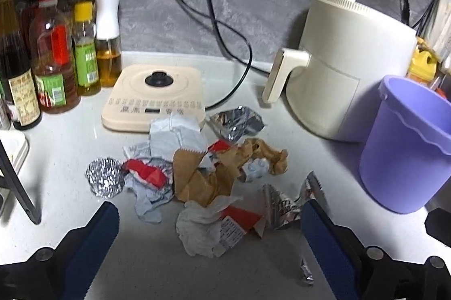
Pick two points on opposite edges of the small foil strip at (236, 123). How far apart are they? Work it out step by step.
Physical size ~ 7.2 cm
Edge pixels: (216, 131), (259, 115)
Size in the image = sqrt((259 - 216)**2 + (131 - 115)**2) = 46 px
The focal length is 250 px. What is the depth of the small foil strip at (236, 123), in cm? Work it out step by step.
Distance = focal length * physical size / size in the image = 250 * 7.2 / 46 = 39.1 cm
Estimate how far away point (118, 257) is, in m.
0.222
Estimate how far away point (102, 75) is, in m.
0.469
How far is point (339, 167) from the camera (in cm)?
37.8
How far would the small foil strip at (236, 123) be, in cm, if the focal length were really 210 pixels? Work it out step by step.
Distance = focal length * physical size / size in the image = 210 * 7.2 / 46 = 32.9 cm
